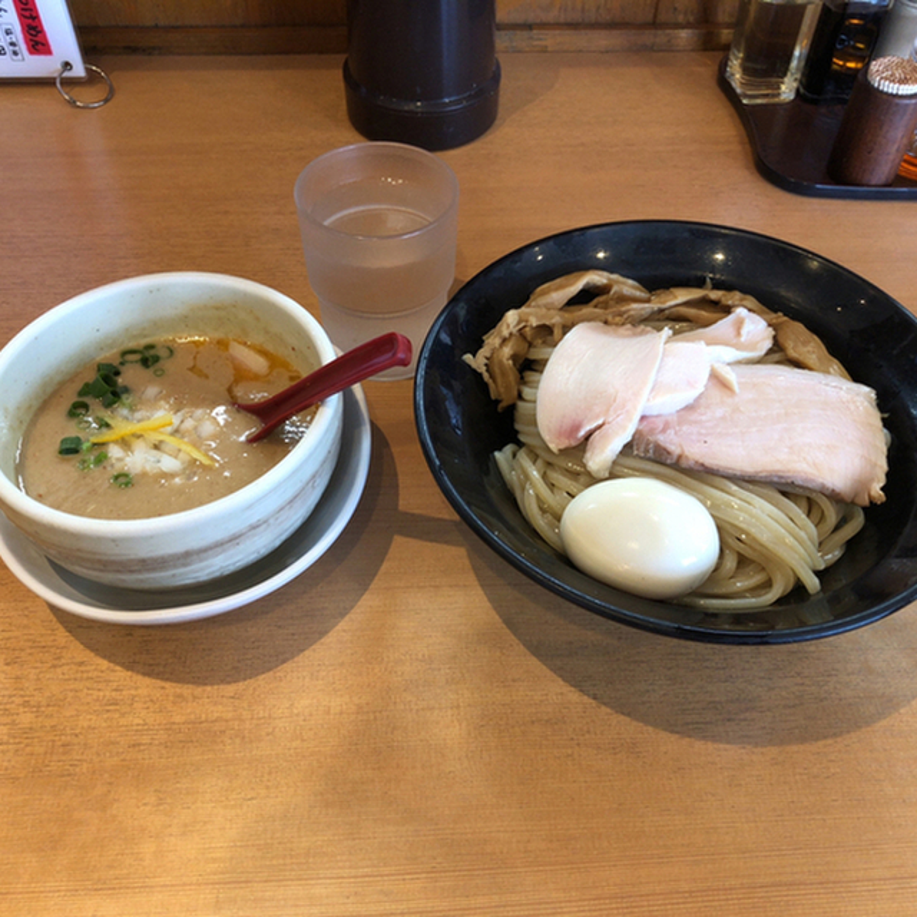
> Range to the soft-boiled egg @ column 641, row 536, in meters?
Approximately 0.368 meters.
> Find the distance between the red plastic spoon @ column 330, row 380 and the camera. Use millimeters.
I'd estimate 368 millimeters.
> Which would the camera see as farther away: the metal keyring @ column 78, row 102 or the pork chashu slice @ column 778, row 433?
I'd go with the metal keyring.
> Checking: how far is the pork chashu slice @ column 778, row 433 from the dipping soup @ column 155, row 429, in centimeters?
Best guess: 22.7 centimeters.
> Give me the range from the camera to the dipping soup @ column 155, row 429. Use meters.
Approximately 0.386 meters.
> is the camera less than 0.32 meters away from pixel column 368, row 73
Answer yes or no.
no
